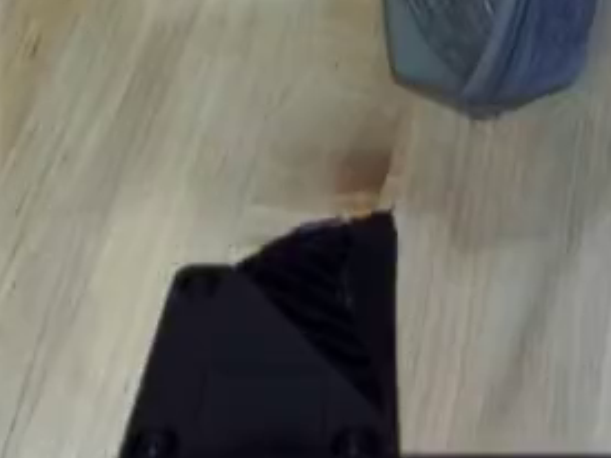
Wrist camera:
<question>closer to camera: the surface at column 34, row 450 or the surface at column 241, row 383? Answer in a sentence.</question>
<answer>Of the surface at column 34, row 450 and the surface at column 241, row 383, the shallower in depth is the surface at column 241, row 383.</answer>
<question>closer to camera: the surface at column 123, row 210 or the surface at column 161, row 387? Answer in a sentence.</question>
<answer>Of the surface at column 123, row 210 and the surface at column 161, row 387, the shallower in depth is the surface at column 161, row 387.</answer>
<question>I'd like to know the distance between the surface at column 443, row 72 and the surface at column 241, row 383. Reply in plain English.</question>
<answer>Straight-line distance, the surface at column 443, row 72 to the surface at column 241, row 383: 203 mm.</answer>
<question>Work out how far the surface at column 436, row 67 is from the camera's viewpoint. Answer in a sentence.</question>
<answer>The distance from the camera to the surface at column 436, row 67 is 295 mm.</answer>
